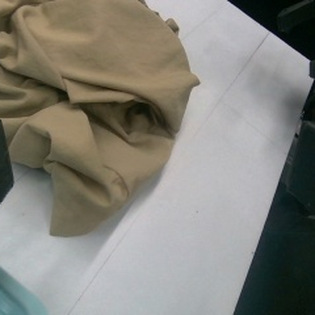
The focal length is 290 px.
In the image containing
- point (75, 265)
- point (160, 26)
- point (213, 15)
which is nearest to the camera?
point (75, 265)

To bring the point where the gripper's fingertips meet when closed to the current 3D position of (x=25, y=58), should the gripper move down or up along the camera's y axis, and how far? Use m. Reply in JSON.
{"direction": "up", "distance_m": 0.062}

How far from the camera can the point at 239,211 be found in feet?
0.96

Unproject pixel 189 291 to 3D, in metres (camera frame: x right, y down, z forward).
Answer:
(0.025, 0.107, 0.228)

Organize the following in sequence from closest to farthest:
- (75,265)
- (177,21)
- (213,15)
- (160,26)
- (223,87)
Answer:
(75,265) < (160,26) < (223,87) < (177,21) < (213,15)

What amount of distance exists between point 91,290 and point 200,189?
0.14 m

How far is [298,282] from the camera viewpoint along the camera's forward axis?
0.894 ft

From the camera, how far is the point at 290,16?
1.198 ft

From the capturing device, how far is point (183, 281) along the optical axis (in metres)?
0.23

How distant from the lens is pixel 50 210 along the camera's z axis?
21.0 cm

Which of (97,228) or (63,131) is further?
(97,228)

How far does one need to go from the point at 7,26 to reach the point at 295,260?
1.068ft

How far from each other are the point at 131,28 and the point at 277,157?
0.24 m

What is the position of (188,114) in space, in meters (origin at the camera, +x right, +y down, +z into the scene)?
(0.034, -0.049, 0.330)

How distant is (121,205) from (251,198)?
0.16 meters

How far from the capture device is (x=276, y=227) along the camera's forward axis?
0.30m

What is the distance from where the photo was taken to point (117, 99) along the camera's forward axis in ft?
0.66

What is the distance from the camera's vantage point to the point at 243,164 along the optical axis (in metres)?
0.33

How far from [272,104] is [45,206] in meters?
0.34

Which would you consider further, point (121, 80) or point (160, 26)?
point (160, 26)

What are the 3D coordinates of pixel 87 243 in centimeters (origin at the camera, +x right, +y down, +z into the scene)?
(-5.3, 6.5, 21.1)

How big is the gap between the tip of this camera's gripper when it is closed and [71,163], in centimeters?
8.2

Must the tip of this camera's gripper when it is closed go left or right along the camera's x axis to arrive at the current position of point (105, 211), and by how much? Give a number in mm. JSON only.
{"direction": "left", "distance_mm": 30}

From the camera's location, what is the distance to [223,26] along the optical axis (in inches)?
18.47

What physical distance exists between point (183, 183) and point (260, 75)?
25.4cm

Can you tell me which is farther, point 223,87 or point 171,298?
point 223,87

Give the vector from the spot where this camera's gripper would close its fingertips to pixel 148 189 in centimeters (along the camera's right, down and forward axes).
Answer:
(-0.3, 3.4, 15.1)
